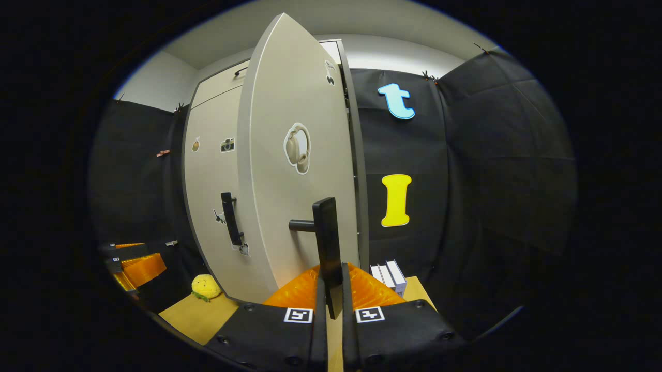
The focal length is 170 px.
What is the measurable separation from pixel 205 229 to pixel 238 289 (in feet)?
0.66

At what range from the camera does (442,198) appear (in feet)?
2.28

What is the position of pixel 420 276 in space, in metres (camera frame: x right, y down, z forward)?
(0.500, 0.551, 0.718)

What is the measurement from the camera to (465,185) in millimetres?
602

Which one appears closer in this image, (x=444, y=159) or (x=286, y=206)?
(x=286, y=206)

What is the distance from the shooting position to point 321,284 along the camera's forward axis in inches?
3.85

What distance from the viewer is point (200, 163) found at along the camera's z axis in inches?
11.02

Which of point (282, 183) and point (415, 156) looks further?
point (415, 156)

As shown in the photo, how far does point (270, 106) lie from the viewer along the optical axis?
0.11 meters

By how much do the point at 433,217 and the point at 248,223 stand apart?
0.83 meters

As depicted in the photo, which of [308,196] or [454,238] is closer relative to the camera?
[308,196]

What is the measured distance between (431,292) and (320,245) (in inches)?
42.07

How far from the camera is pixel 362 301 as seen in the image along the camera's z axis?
75mm

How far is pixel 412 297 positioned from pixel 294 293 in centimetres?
52.1

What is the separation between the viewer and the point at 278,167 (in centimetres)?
11.8

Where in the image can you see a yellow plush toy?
(206, 285)

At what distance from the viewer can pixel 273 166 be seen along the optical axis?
11.3 centimetres

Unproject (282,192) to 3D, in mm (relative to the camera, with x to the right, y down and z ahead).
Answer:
(-38, 2, 121)
